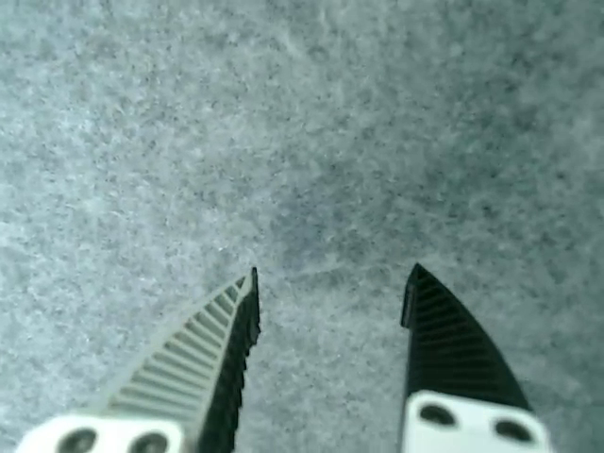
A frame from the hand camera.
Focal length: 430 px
Question: Let me know the depth of the grey carpet @ (302,113).
Answer: Approximately 13.0cm

Question: What's the distance from my viewpoint to the spot at pixel (338,303)?
Answer: Approximately 14.7cm

Question: What's the range from the camera to the spot at pixel (562,170)?
Answer: Approximately 13.4cm

Question: Between the grey carpet @ (302,113) and the spot at pixel (48,269), what's the distance?
Answer: Approximately 10.1cm

Question: Range to the spot at pixel (468,219)?
Answer: Approximately 13.9cm

